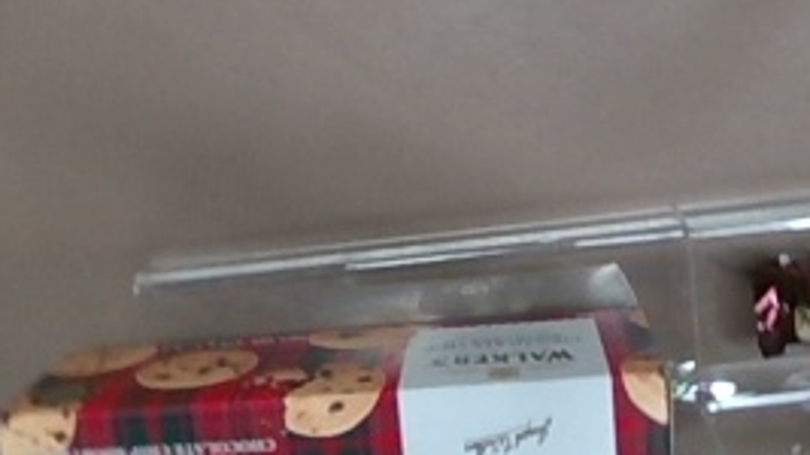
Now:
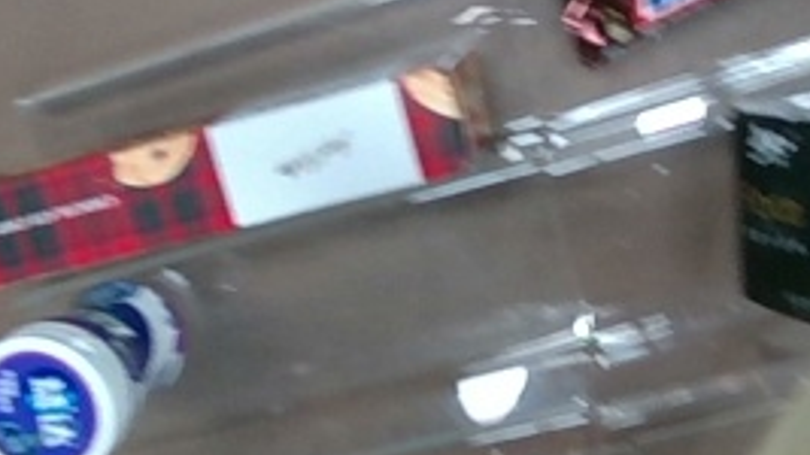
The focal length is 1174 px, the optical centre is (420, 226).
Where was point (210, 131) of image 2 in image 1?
[400, 393]
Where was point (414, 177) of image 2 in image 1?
out of view
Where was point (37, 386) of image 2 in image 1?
out of view
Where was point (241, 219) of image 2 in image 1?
out of view
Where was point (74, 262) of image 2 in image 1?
out of view
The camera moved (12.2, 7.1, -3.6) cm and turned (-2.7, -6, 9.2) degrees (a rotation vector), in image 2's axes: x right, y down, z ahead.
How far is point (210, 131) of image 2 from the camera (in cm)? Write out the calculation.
In image 1: (400, 393)
Lens distortion: small
Without the rotation = (400, 393) rotated by (2.7, 6, -9.2) degrees = (545, 329)
Shift in x = 545 - 210 = 335 px
Pixels from centre = 545 - 420 = 125 px
Depth = (focal length * move right - pixels from centre * move ahead) / shift = (1174 * 12.2 - 125 * (-3.6)) / 335 = (14322.8 - (-450)) / 335 = 14772.8 / 335 = 44.1 cm
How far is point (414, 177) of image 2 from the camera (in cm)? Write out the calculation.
In image 1: out of view, so can't triangulate
Depth: about 43.4 cm
